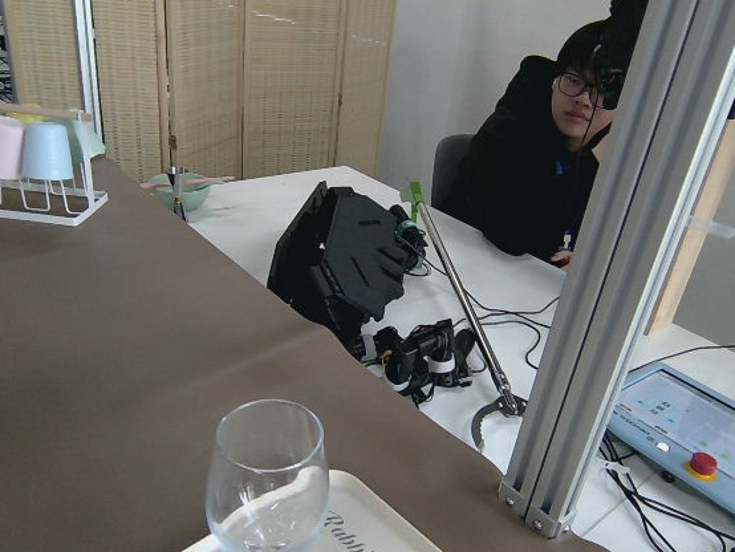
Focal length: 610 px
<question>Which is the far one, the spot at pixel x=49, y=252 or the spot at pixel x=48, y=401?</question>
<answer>the spot at pixel x=49, y=252</answer>
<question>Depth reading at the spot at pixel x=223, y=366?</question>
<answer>73.5 cm</answer>
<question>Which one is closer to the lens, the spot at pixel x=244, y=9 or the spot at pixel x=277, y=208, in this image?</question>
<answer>the spot at pixel x=277, y=208</answer>
